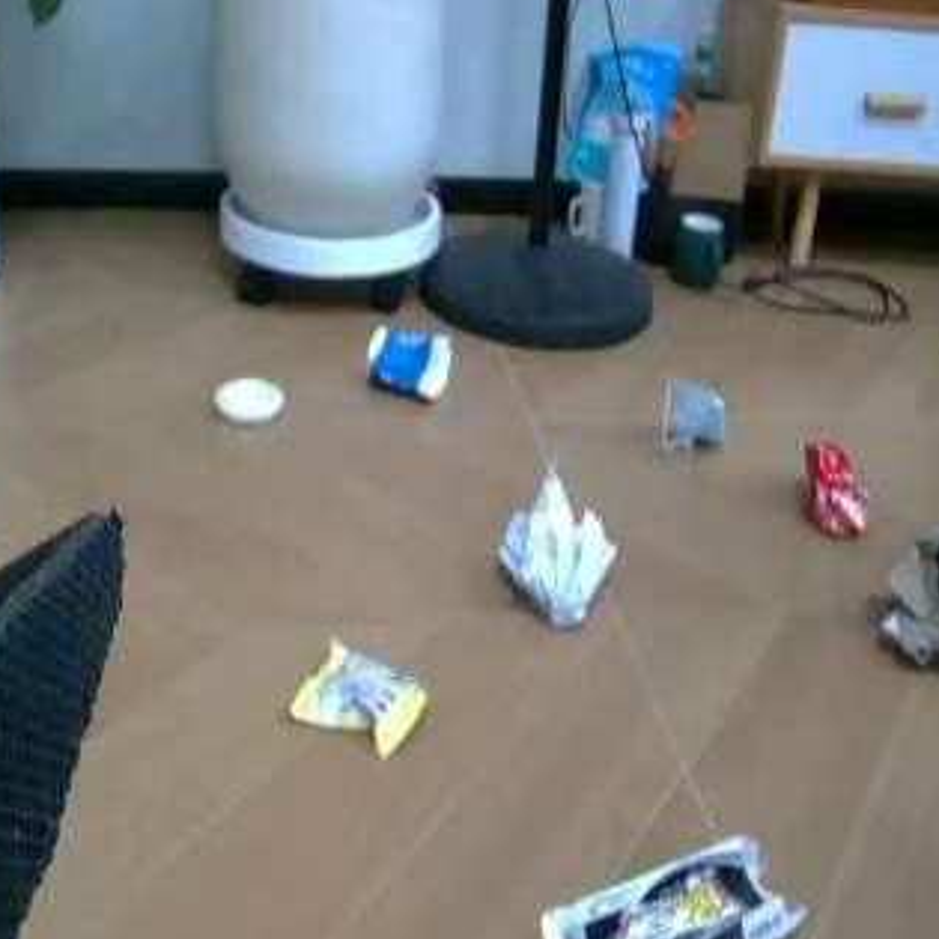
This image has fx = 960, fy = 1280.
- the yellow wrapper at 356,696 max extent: 11.4 cm
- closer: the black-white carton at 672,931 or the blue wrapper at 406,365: The black-white carton
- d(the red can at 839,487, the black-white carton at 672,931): 64.0 cm
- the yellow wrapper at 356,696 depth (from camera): 90.2 cm
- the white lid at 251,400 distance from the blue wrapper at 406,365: 23.0 cm
